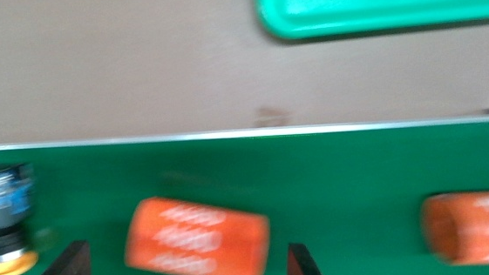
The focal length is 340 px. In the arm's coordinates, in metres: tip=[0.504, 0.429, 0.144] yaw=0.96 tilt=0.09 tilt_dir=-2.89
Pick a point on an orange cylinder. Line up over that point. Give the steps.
Orange cylinder: pixel (197, 242)
Going straight down, the gripper lands at: (200, 221)
Error right in the picture ≈ -0.001 m
Error up in the picture ≈ -0.011 m
Picture right, in the arm's axes = (cos(yaw), sin(yaw)) = (cos(0.96), sin(0.96)) = (0.574, 0.819)
Picture up, in the arm's axes = (-sin(yaw), cos(yaw)) = (-0.819, 0.574)
Move = error right × picture right + error up × picture up = -0.001 × (0.574, 0.819) + (-0.011) × (-0.819, 0.574) = (0.008, -0.007) m
Target = tip + move = (0.504, 0.429) + (0.008, -0.007) = (0.512, 0.422) m
Distance to move = √(0.008² + (-0.007)²) = 0.011 m
Already lined up (within 0.02 m)? 0.011 < 0.02, so yes
